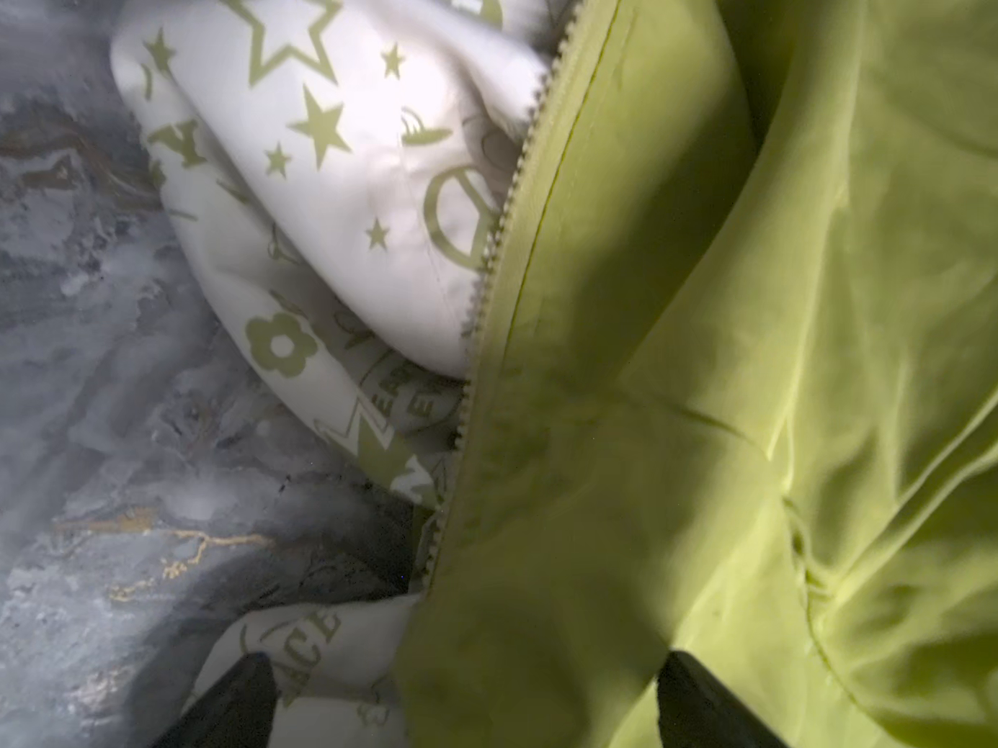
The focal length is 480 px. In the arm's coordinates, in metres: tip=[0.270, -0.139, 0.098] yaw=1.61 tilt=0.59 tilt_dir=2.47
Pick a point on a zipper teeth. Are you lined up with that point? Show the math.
Zipper teeth: pixel (478, 310)
Where the gripper would land: (365, 550)
Gap right in the image ≈ 0.014 m
Gap up in the image ≈ 0.073 m
Image right, in the arm's axes = (cos(yaw), sin(yaw)) = (cos(1.61), sin(1.61)) = (-0.039, 0.999)
Image up, in the arm's axes = (-sin(yaw), cos(yaw)) = (-0.999, -0.039)
Move = gap right · image right + gap up · image up = 0.014 · (-0.039, 0.999) + 0.073 · (-0.999, -0.039) = (-0.073, 0.011) m
New position = tip + move = (0.270, -0.139) + (-0.073, 0.011) = (0.197, -0.128) m
Distance to move = √((-0.073)² + 0.011²) = 0.074 m
Lined up (within 0.02 m)? 0.074 ≥ 0.02, so no
